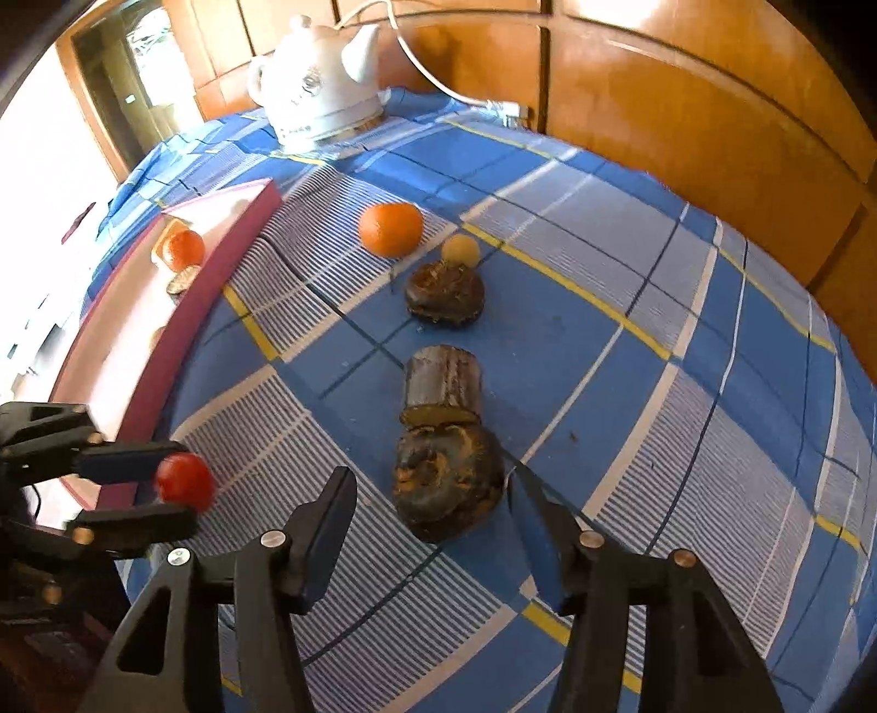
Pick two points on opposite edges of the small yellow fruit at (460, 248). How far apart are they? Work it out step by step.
Physical size ≈ 2.4 cm
Opposite edges: (442, 244), (481, 254)
Size in pixels = √((481 − 442)² + (254 − 244)²) = 40 px
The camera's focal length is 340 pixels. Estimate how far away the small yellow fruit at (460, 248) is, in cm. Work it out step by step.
Depth = focal length × physical size ÷ size in pixels = 340 × 2.4 ÷ 40 = 20.4 cm
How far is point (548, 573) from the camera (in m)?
0.070
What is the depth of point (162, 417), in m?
0.167
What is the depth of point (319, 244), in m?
0.227
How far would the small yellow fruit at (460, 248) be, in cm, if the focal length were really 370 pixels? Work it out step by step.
Depth = focal length × physical size ÷ size in pixels = 370 × 2.4 ÷ 40 = 22.2 cm
